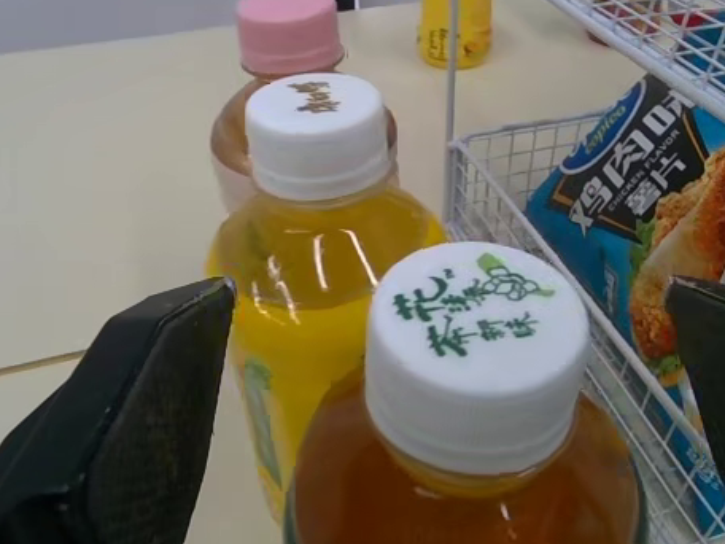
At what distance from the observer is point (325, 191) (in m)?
0.134

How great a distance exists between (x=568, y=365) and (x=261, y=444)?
0.124 meters

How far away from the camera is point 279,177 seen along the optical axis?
5.41 inches

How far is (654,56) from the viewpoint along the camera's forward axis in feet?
0.488

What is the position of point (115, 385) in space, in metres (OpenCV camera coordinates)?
(-0.025, 0.012, 0.066)

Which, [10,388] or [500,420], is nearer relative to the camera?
[500,420]

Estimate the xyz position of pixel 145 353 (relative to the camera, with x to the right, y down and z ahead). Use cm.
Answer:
(-2.4, 0.9, 7.1)

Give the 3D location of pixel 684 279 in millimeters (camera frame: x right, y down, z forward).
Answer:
(51, 1, 96)

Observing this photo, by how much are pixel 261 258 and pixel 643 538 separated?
0.314 ft

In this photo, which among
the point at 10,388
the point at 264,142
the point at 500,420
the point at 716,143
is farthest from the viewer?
the point at 10,388

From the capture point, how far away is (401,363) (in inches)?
2.89

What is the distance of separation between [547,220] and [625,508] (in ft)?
0.700

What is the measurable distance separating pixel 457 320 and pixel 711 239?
16.5cm

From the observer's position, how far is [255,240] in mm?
151

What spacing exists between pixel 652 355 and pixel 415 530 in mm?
178

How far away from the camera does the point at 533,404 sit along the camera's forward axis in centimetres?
7.1

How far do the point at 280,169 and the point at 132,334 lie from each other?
0.068 meters

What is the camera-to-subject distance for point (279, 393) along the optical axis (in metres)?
0.151

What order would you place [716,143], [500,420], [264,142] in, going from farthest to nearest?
[716,143] → [264,142] → [500,420]

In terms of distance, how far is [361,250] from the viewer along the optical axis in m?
0.142

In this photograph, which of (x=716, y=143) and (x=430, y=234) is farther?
(x=716, y=143)

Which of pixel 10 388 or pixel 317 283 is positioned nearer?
pixel 317 283

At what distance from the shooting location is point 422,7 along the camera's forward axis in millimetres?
498
